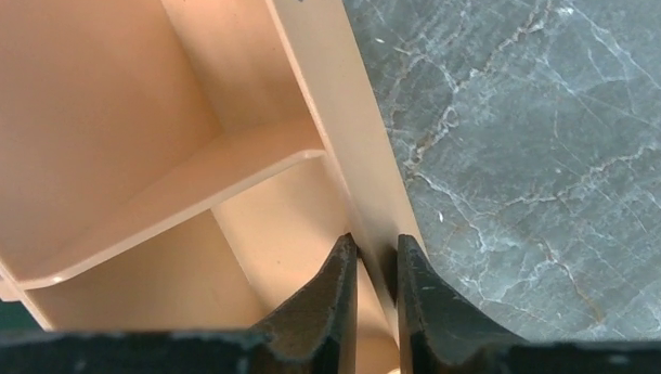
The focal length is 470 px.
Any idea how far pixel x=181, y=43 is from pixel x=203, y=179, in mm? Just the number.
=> 60
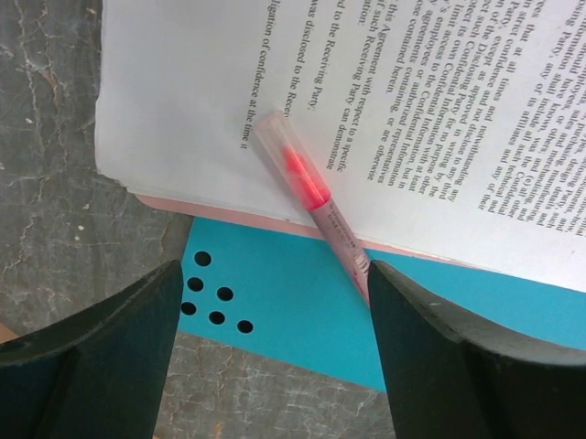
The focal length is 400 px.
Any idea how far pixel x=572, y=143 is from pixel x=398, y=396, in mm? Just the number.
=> 117
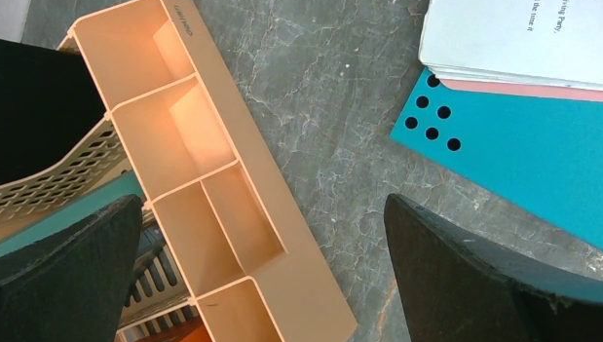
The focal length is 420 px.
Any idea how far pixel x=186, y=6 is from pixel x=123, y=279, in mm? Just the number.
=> 298
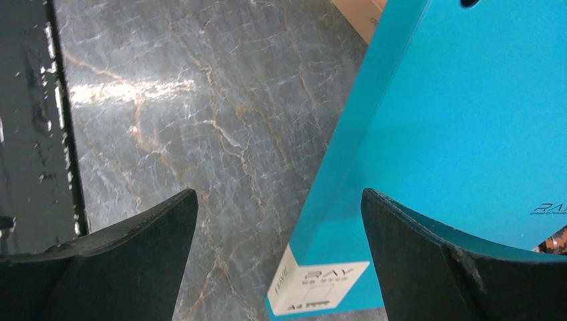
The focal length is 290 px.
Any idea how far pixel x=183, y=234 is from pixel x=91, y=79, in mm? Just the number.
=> 182
